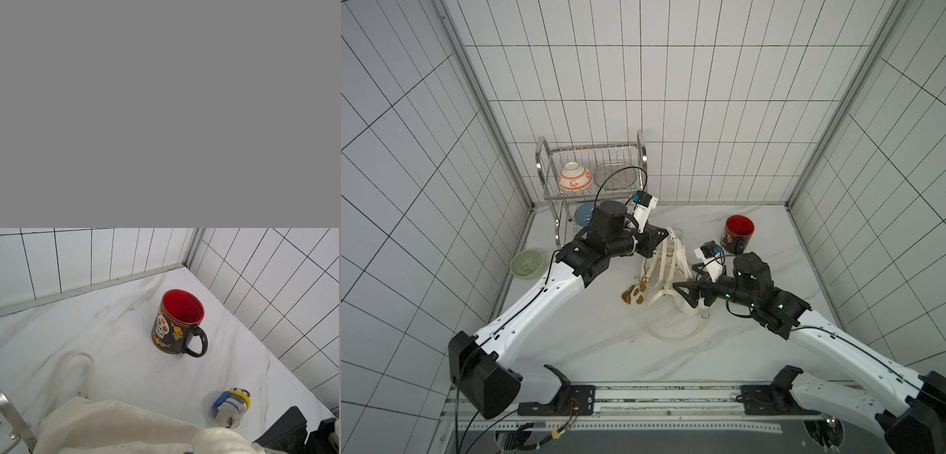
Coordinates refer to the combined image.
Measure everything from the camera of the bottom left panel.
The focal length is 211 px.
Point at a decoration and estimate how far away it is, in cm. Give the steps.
Pixel: (231, 408)
Edge pixels: (218, 398), (244, 414)
Size in pixels = sqrt((244 - 218)**2 + (414 - 398)**2) = 31 px
Actual size ~ 6.2 cm
Depth = focal length * actual size / size in pixels = 211 * 6.2 / 31 = 42.2 cm
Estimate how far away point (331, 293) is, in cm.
55.1
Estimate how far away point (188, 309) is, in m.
0.506
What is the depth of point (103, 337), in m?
0.475
